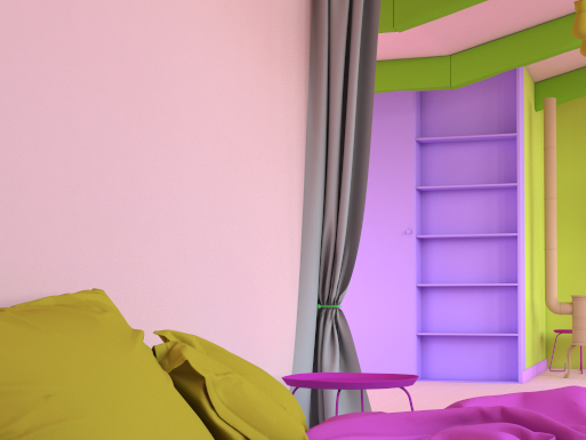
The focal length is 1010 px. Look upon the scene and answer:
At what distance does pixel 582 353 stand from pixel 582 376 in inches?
16.4

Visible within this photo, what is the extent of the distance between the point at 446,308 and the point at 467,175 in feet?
4.30

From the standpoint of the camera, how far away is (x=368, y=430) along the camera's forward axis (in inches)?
118

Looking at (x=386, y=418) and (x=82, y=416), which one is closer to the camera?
(x=82, y=416)

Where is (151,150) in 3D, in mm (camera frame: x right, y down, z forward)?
(-506, -248, 3686)

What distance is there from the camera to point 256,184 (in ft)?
15.2

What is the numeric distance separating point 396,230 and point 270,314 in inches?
204

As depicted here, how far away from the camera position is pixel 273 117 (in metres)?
4.85

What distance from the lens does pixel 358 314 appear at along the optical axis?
9850 millimetres

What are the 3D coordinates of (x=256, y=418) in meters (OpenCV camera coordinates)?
(-0.10, 0.55, 2.81)

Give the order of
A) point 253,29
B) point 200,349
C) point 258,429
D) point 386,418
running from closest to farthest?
1. point 258,429
2. point 386,418
3. point 200,349
4. point 253,29

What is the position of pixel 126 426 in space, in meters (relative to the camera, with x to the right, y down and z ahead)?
(-0.37, 0.46, 2.26)

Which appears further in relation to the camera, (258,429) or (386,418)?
(386,418)

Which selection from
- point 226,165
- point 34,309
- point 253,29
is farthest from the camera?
point 253,29

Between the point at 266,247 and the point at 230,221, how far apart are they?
435 mm

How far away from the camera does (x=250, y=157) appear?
457 centimetres

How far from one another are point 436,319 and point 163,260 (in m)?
6.43

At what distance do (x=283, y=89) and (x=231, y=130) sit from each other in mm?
705

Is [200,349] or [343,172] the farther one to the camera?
[343,172]

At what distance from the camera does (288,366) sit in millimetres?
4944

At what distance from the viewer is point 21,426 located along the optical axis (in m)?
2.11

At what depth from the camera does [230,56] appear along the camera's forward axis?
173 inches

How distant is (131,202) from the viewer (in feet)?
11.6
